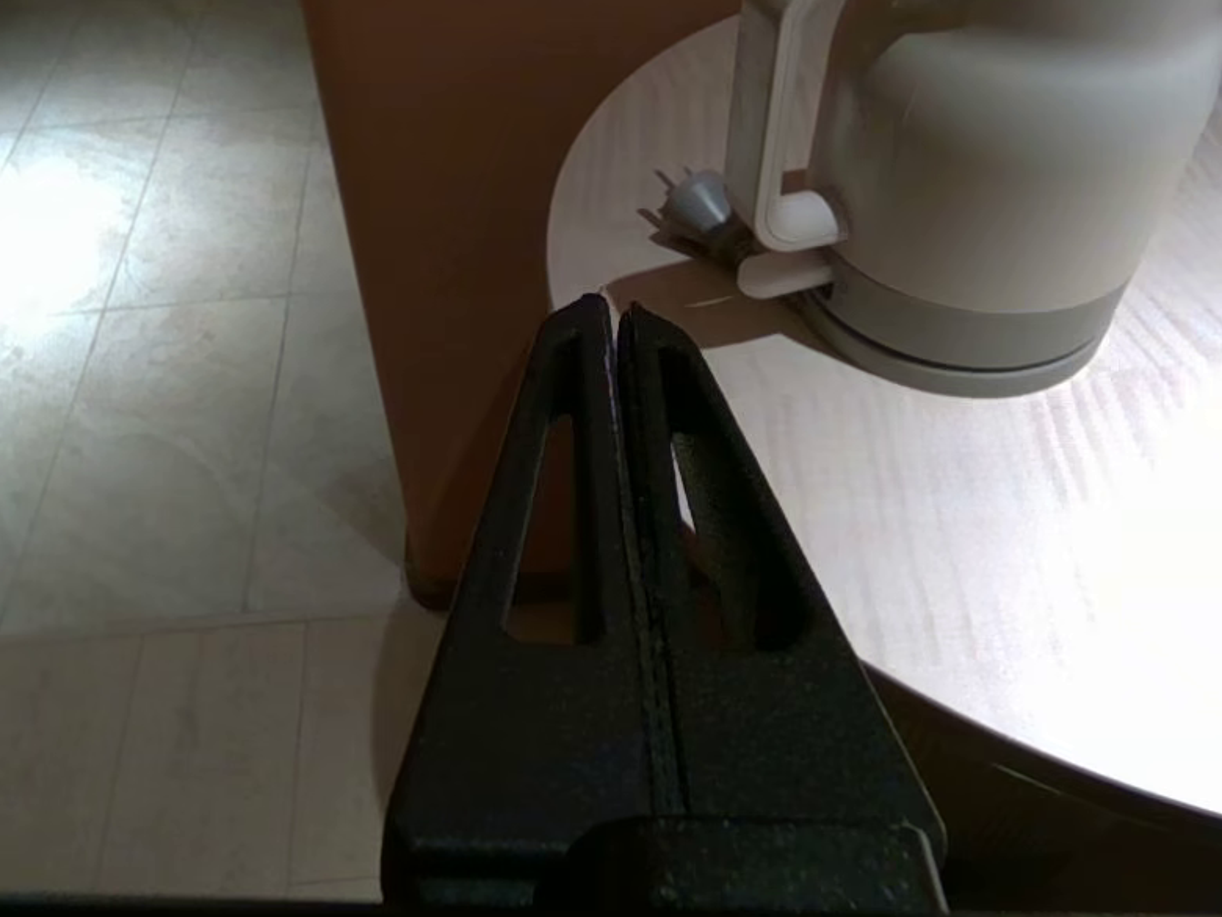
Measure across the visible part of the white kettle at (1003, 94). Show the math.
Actual span ~ 16.9 cm
Edges: (742, 17), (1191, 150)
Span in pixels = sqrt((1191 - 742)**2 + (150 - 17)**2) = 468 px
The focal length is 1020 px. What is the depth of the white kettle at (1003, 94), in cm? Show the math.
Distance = focal length * actual span / span in pixels = 1020 * 16.9 / 468 = 36.8 cm
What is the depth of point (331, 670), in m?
1.156
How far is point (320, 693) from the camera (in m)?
1.138
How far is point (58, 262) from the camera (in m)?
1.714
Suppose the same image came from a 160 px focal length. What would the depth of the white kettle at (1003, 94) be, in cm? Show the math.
Distance = focal length * actual span / span in pixels = 160 * 16.9 / 468 = 5.8 cm
